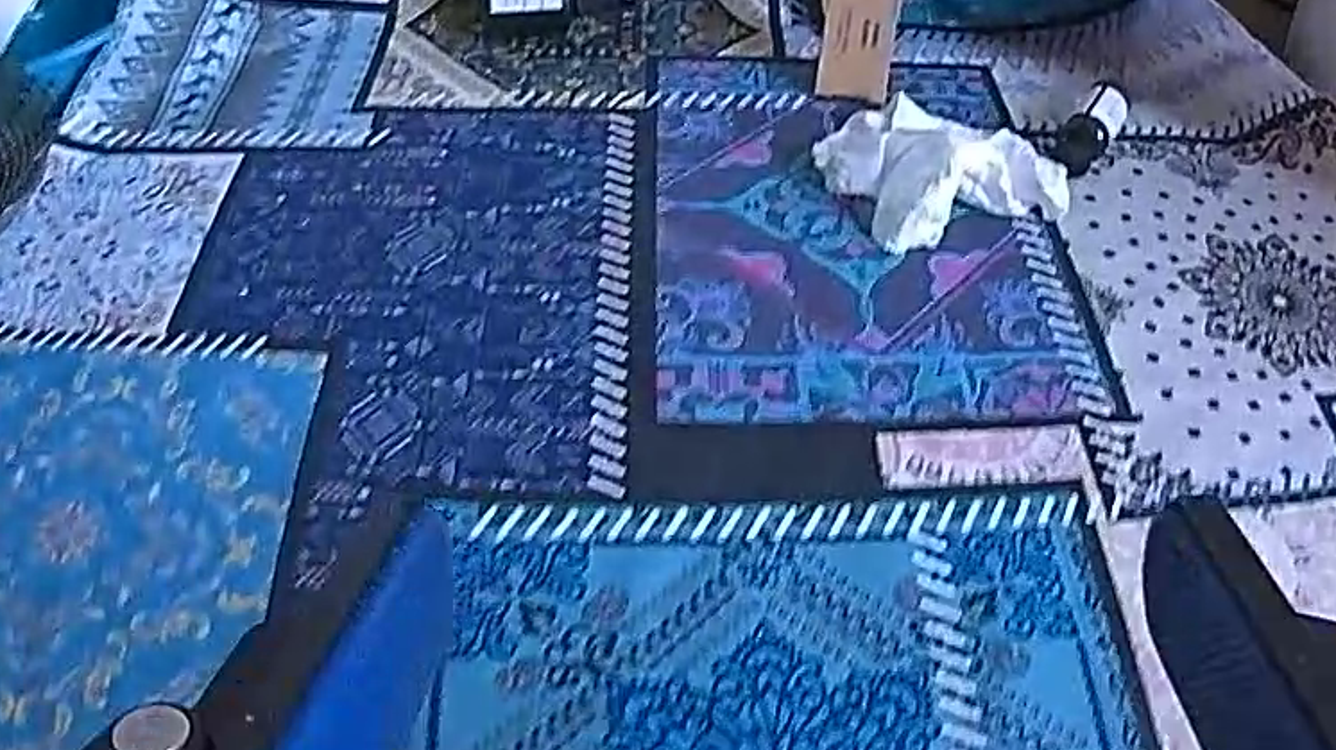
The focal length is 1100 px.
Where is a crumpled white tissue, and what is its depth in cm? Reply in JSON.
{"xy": [937, 170], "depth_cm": 50.3}
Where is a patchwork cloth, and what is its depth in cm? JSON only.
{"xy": [513, 364], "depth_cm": 43.1}
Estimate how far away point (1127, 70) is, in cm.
65.3
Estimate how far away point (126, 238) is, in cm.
45.9
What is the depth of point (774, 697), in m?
0.332
